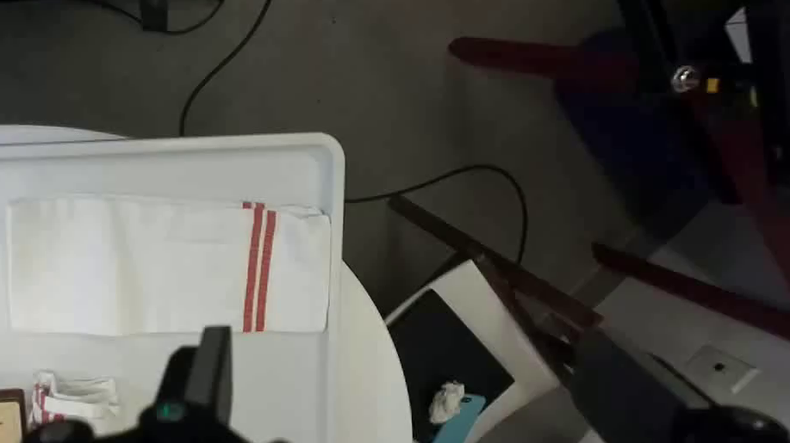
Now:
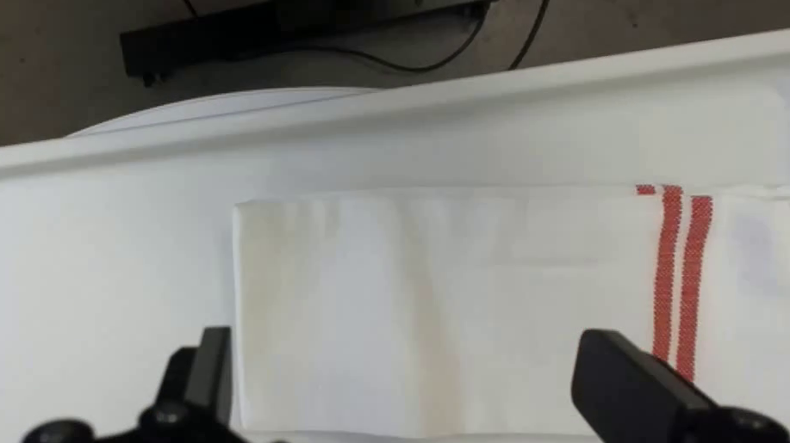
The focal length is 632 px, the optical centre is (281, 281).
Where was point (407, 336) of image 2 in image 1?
[115, 280]
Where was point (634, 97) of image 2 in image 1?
[242, 155]
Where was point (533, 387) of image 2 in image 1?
[187, 308]
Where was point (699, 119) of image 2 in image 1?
[274, 170]
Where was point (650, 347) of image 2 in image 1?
[246, 288]
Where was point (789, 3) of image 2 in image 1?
[434, 24]
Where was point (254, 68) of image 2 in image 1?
[21, 8]
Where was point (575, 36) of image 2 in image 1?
[291, 24]
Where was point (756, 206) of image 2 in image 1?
[296, 219]
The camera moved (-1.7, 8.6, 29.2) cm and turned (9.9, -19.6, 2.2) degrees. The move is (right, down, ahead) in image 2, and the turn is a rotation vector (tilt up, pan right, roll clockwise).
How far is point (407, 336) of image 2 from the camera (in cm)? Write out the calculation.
Match in image 1: (115, 280)
Lens distortion: small
Without the rotation = (115, 280) rotated by (-9.9, 19.6, -2.2) degrees = (337, 392)
Shift in x = 337 - 407 = -70 px
Pixels from centre = 337 - 281 = 56 px
Depth = (focal length * move right - pixels from centre * move ahead) / shift = (632 * (-1.7) - 56 * 29.2) / (-70) = (-1074.4 - 1635.2) / (-70) = -2709.6 / (-70) = 38.7 cm
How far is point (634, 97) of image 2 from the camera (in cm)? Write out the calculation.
Match in image 1: (242, 155)
Lens distortion: small
Without the rotation = (242, 155) rotated by (-9.9, 19.6, -2.2) degrees = (459, 262)
Shift in x = 459 - 634 = -175 px
Pixels from centre = 459 - 281 = 178 px
Depth = (focal length * move right - pixels from centre * move ahead) / shift = (632 * (-1.7) - 178 * 29.2) / (-175) = (-1074.4 - 5197.6) / (-175) = -6272 / (-175) = 35.8 cm
